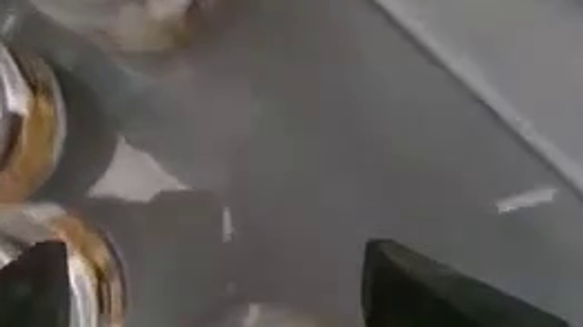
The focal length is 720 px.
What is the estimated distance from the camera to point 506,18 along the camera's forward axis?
0.543 feet

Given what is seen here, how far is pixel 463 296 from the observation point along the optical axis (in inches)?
3.50

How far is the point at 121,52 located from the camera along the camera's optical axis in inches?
6.49

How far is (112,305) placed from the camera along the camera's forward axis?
158 millimetres

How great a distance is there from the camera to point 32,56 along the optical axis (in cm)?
15.4

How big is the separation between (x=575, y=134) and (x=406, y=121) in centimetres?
3.4

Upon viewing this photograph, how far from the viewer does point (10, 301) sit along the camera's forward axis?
0.260 ft

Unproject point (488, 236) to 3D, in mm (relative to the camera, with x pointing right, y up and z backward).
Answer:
(41, -16, -167)

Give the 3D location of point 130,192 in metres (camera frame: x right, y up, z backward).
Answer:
(-0.038, -0.007, -0.166)

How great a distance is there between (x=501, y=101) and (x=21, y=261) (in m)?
0.11

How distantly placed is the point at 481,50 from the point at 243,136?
0.179 ft

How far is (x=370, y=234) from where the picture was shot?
167 mm

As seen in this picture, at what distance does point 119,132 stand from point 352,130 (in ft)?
0.17

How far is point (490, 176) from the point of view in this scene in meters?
0.17

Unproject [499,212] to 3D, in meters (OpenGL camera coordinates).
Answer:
(0.043, -0.010, -0.167)

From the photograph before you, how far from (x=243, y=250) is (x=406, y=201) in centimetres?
3.7

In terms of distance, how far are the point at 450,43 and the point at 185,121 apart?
0.198 feet

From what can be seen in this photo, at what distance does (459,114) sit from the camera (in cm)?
16.6
